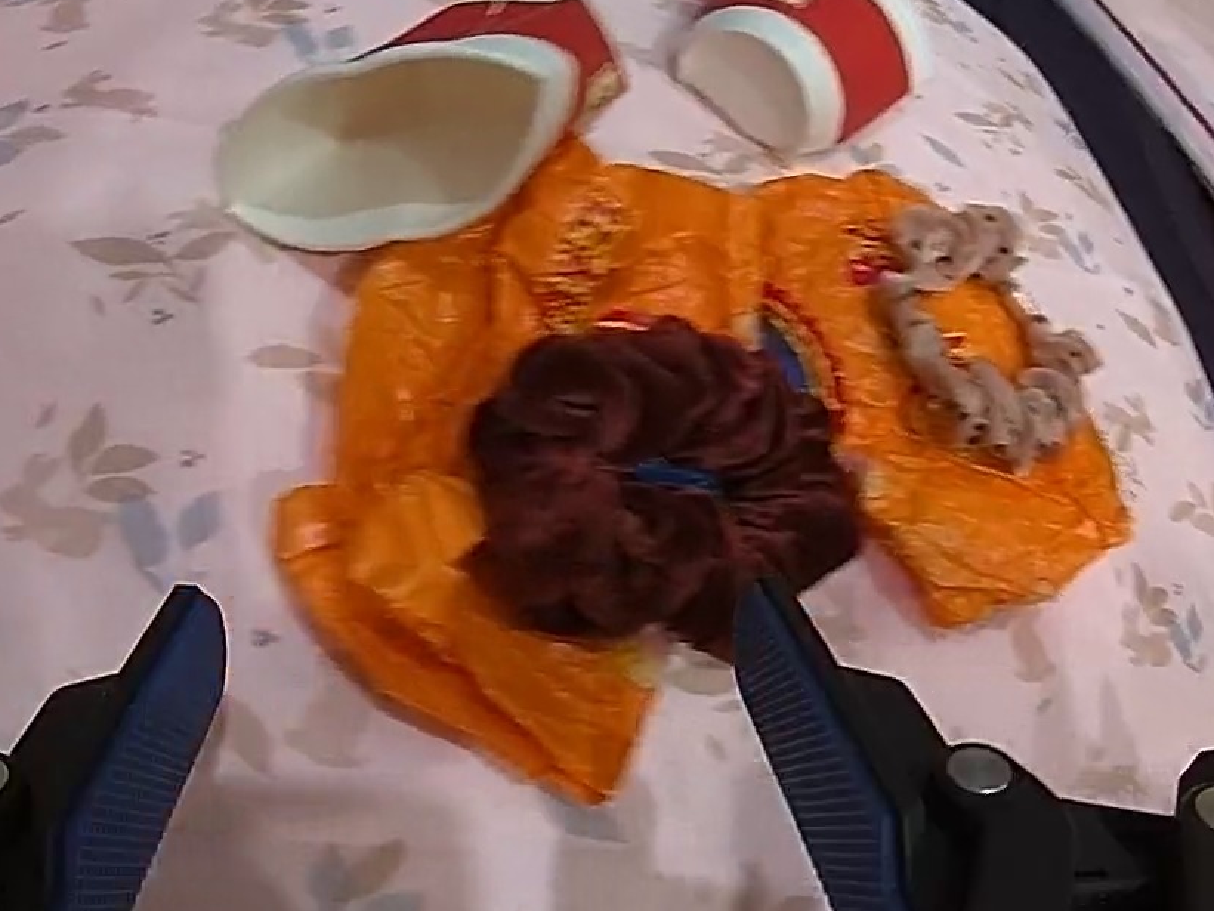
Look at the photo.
is the beige scrunchie seen at x=982, y=337 left or right of the dark red scrunchie seen at x=648, y=488 in this picture? Format: JSON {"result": "right"}
is a 9.3 cm opening between the fingers too small for the dark red scrunchie seen at x=648, y=488? Format: JSON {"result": false}
To get the beige scrunchie seen at x=982, y=337 onto the dark red scrunchie seen at x=648, y=488, is the required image direction down or up? Format: JSON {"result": "down"}
